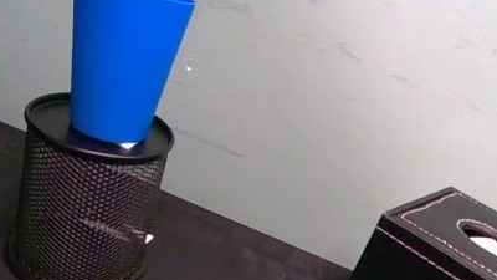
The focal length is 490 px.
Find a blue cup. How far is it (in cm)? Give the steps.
Position in the image: (129, 20)
Edge pixels: (74, 44), (168, 75)
Apparent span = sqrt((168 - 74)^2 + (75 - 44)^2) = 99 px
Real span: about 4.9 cm
Distance = focal length * real span / apparent span = 490 * 4.9 / 99 = 24.3 cm
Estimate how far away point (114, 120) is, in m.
0.259
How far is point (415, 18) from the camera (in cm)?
56.3
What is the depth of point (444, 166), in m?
0.613
